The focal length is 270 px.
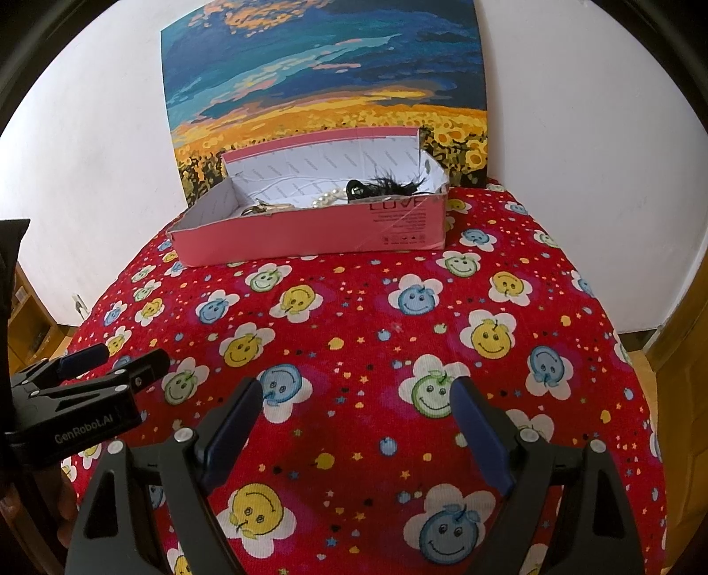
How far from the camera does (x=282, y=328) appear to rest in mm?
182

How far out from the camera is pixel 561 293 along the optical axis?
17.3 centimetres

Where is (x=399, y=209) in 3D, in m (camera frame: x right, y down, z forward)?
(0.036, -0.077, 0.204)

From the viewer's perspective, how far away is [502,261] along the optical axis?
0.678 feet

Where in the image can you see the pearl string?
(329,197)

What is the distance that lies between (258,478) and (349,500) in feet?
0.151

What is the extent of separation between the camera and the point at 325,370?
6.06 inches

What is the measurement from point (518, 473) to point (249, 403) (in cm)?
9.7

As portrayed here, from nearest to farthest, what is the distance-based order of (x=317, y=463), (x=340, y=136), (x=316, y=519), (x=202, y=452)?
(x=202, y=452) → (x=316, y=519) → (x=317, y=463) → (x=340, y=136)

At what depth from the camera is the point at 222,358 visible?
6.63 inches

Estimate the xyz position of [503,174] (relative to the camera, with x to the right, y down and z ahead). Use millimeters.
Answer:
(249, -223, 366)

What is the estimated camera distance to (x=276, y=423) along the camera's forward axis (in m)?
0.131

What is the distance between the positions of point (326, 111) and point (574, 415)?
0.414m

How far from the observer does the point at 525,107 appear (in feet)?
0.913

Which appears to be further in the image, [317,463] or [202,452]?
[317,463]

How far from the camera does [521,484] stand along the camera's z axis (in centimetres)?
4.8

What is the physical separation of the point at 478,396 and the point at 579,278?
0.191m

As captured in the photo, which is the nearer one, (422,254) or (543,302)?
(543,302)
